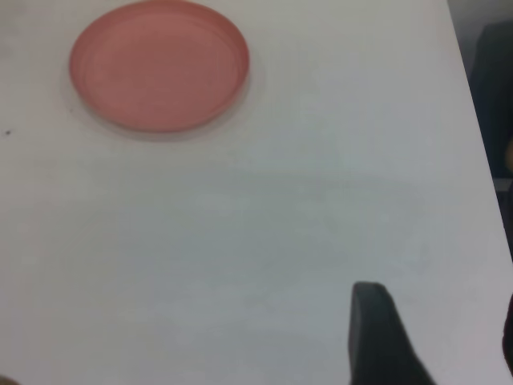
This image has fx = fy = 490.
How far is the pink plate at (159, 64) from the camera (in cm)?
55.8
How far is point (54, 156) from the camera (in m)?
0.51
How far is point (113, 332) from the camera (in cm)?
42.3
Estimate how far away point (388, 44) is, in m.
0.62
